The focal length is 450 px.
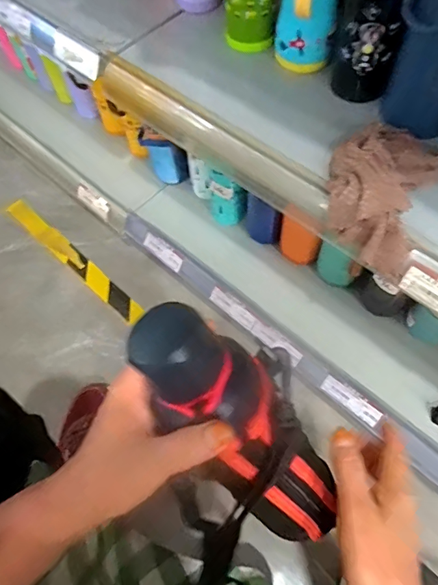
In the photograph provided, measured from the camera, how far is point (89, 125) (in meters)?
0.97

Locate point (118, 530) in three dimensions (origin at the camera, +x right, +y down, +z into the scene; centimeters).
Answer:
(-11.8, 27.4, 55.2)

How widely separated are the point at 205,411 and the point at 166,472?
4.4 cm

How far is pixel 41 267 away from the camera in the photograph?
92.5cm

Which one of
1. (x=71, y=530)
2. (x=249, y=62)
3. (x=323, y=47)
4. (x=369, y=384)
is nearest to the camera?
(x=71, y=530)

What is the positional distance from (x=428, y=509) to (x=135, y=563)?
44.0 cm

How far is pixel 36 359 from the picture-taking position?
0.86 meters

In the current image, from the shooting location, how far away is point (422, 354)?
29.38 inches

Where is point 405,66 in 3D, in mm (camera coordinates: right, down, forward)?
(189, -230, 441)

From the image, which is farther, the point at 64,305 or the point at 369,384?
the point at 64,305

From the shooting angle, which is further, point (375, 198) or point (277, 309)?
point (277, 309)

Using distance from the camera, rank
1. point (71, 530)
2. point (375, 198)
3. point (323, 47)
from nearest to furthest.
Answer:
1. point (71, 530)
2. point (375, 198)
3. point (323, 47)

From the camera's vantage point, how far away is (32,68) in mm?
1004

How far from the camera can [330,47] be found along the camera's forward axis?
0.51 metres

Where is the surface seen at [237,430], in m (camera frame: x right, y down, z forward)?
(0.011, 0.081, 0.278)

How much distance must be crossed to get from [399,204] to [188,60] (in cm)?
38.9

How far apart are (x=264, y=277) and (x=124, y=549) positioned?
0.48m

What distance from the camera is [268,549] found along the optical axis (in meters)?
0.73

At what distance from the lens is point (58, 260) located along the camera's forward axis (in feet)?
3.05

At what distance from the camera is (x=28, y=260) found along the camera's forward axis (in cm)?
93.2

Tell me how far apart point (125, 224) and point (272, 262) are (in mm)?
290

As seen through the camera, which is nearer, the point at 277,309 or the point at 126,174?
the point at 277,309

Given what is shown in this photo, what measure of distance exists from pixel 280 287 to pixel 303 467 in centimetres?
48.0
